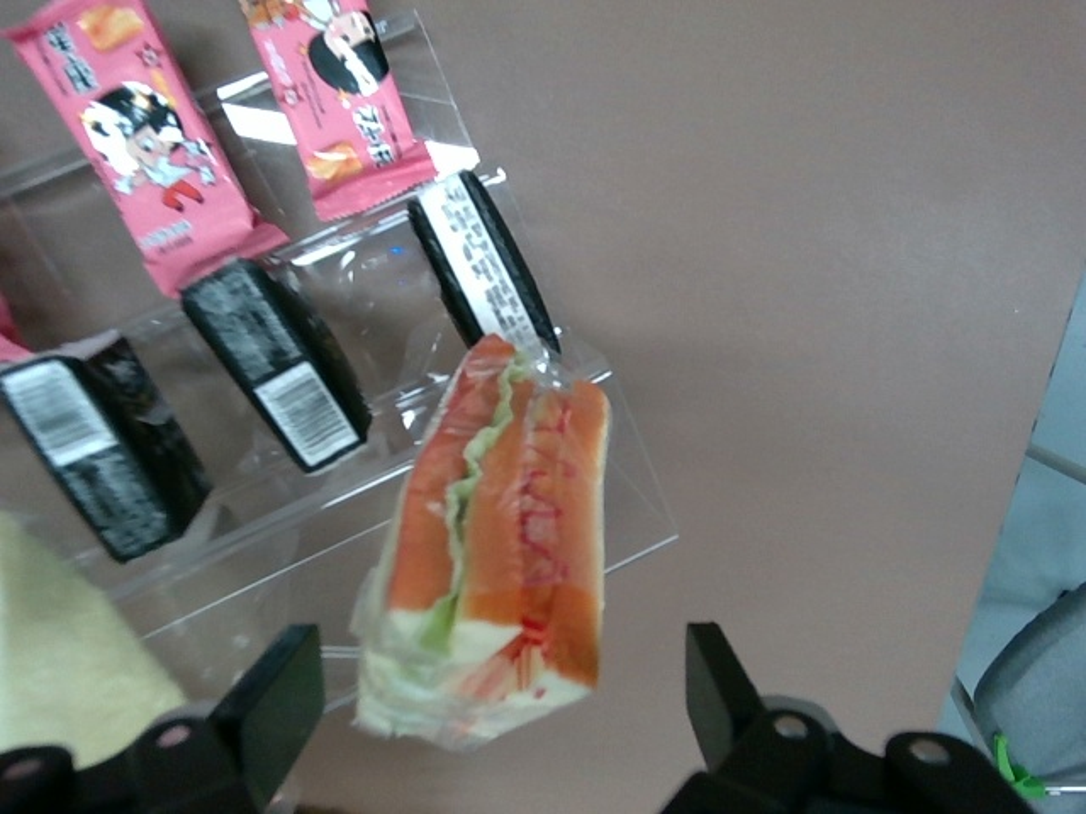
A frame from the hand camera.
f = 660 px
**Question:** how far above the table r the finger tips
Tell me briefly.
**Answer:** The drop is 230 millimetres.

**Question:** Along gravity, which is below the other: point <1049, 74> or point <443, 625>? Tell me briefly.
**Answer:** Point <1049, 74> is lower.

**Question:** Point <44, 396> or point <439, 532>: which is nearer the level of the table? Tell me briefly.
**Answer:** Point <44, 396> is lower.

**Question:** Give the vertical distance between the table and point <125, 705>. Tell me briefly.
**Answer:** Its height is 178 millimetres.

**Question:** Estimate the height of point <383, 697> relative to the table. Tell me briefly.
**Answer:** Its height is 239 millimetres.

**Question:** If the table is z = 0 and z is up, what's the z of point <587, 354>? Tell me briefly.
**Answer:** Its height is 0 millimetres.

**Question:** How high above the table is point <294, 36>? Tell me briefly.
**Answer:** Its height is 65 millimetres.

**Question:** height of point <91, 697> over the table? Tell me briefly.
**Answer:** Its height is 186 millimetres.

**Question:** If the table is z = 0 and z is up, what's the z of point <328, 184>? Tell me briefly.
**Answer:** Its height is 60 millimetres.

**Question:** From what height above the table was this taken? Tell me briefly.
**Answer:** It's 369 millimetres up.

